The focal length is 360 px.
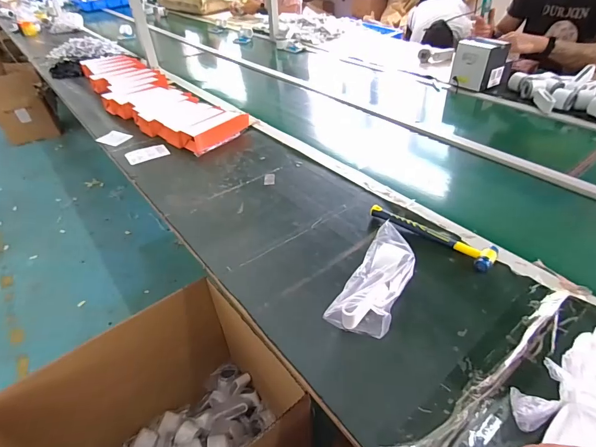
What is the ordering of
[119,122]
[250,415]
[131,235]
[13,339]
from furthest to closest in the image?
[131,235] > [13,339] > [119,122] > [250,415]

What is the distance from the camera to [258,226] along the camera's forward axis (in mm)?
755

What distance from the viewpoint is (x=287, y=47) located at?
1804 mm

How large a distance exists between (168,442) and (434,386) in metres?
0.743

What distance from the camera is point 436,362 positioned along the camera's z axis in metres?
0.503

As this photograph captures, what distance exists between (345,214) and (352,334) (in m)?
0.288

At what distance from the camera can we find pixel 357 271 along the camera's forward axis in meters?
0.568

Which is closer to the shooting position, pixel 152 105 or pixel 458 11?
pixel 152 105

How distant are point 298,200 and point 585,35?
134.2cm

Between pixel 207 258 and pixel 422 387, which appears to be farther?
pixel 207 258

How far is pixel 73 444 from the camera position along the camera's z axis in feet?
2.685

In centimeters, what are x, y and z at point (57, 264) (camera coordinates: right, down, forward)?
(-119.8, 20.4, 178.8)

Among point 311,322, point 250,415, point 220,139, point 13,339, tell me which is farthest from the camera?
point 13,339

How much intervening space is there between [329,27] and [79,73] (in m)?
1.248

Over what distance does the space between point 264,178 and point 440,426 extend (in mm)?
633

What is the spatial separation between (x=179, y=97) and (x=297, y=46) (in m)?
0.840

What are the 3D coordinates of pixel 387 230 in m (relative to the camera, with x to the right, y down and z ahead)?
(0.151, 0.012, 0.604)

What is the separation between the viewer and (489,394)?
1.512 feet

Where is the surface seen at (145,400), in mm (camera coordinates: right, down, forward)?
(-394, 459, 929)

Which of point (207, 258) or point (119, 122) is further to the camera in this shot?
point (119, 122)

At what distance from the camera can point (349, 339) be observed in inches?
21.30

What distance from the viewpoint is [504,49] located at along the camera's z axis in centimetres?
118.1

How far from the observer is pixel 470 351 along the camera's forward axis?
1.685ft
